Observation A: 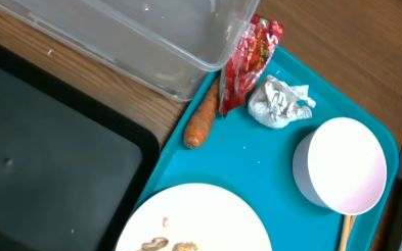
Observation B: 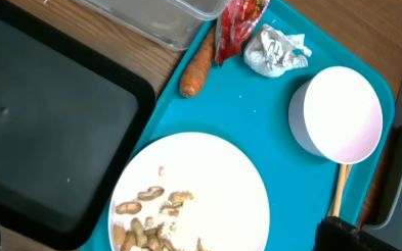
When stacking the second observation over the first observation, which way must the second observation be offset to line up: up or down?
down

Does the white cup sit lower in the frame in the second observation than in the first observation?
no

